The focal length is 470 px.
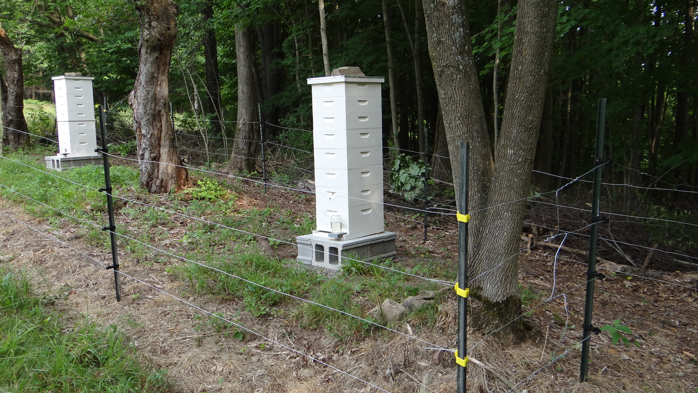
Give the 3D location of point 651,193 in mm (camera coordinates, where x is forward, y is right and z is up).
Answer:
(9258, 5914, 67)

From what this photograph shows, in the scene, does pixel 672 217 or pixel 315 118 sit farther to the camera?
pixel 672 217

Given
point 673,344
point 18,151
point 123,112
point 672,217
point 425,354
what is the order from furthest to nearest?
point 123,112
point 18,151
point 672,217
point 673,344
point 425,354

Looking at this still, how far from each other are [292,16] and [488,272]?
453 inches

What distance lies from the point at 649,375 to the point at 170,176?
7099 mm

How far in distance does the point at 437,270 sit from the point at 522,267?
1438 millimetres

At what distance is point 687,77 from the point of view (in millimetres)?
7715

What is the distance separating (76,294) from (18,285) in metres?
0.47

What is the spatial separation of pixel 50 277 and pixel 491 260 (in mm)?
4261

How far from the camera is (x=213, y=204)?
7.54m

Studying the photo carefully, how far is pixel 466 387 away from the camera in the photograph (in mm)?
2863

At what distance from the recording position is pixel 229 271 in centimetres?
472

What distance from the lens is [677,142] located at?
34.6 feet

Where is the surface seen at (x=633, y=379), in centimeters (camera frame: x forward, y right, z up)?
(311, 187, -120)

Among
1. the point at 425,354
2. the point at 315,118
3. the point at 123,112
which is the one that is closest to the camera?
the point at 425,354

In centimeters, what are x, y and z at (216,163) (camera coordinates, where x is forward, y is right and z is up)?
(1180, -330, 83)

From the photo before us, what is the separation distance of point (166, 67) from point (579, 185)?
6.89 m

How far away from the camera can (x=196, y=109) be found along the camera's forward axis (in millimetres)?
12742

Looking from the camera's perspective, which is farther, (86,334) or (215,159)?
(215,159)

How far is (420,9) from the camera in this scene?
35.5 ft

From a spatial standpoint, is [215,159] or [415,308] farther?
[215,159]

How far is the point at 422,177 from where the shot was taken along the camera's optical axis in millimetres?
7668

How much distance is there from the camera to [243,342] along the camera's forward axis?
3791mm
